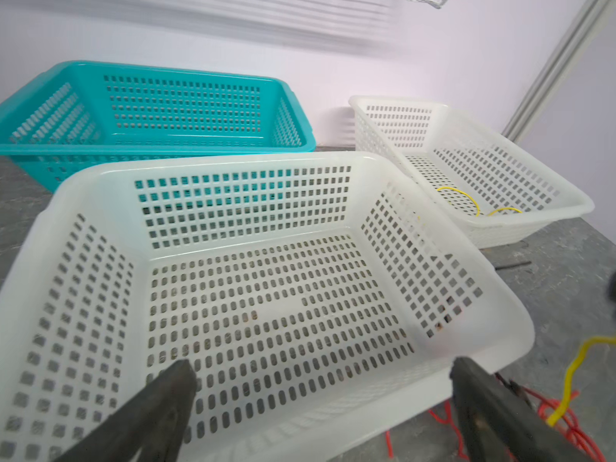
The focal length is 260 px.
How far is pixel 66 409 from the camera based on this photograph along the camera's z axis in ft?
0.548

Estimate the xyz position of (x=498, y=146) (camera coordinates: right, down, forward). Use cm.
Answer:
(35.2, -14.7, 46.4)

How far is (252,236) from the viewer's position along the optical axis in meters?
0.343

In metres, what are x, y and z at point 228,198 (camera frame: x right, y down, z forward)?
(-0.095, -0.037, 0.317)

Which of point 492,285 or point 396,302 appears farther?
point 396,302

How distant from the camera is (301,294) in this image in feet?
1.006

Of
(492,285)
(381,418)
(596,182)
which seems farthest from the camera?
(596,182)

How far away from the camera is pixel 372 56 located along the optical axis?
51.1 cm

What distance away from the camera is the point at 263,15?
0.437m

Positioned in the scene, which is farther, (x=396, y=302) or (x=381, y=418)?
(x=396, y=302)

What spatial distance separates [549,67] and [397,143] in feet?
1.367

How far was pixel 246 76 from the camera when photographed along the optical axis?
48.6 cm

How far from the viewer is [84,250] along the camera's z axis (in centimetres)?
22.3

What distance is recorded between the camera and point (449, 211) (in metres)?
0.286

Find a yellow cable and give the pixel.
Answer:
(574, 368)

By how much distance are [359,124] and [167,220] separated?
0.346 m

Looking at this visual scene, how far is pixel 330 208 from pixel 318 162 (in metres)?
0.069

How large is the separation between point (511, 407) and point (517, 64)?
0.787 meters
